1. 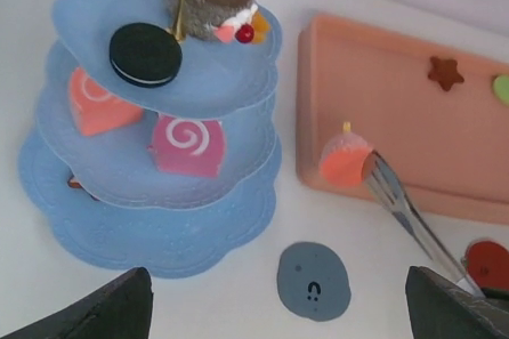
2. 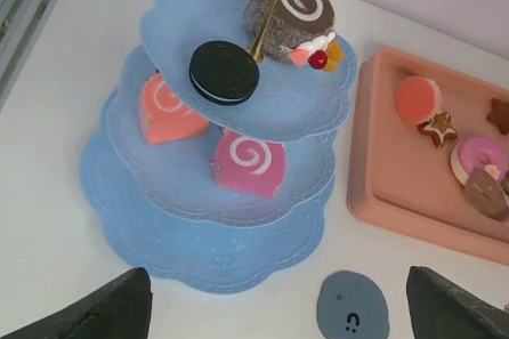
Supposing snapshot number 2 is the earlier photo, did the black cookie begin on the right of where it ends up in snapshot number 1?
Yes.

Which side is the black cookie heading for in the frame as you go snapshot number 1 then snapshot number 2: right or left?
Right.

